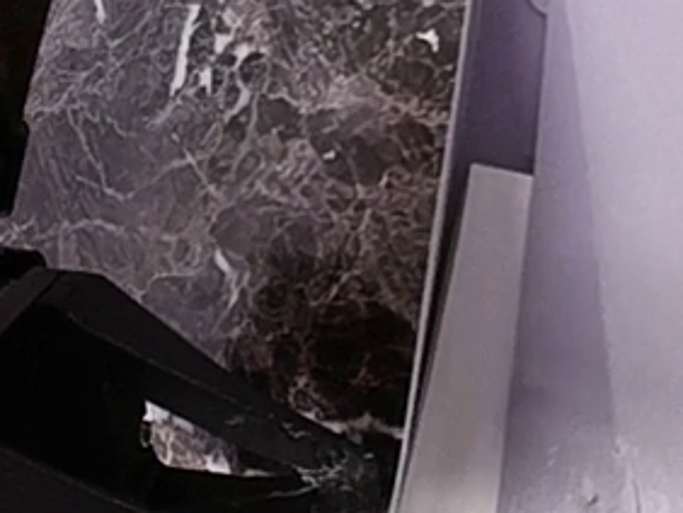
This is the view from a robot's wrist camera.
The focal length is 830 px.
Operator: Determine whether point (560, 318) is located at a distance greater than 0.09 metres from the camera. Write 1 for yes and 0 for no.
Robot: 1
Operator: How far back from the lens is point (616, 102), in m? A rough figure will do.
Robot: 0.13 metres
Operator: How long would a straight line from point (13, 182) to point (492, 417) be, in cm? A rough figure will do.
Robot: 10 centimetres
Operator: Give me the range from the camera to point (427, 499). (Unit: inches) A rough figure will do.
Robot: 6 inches
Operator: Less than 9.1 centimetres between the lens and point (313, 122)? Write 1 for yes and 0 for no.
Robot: 0
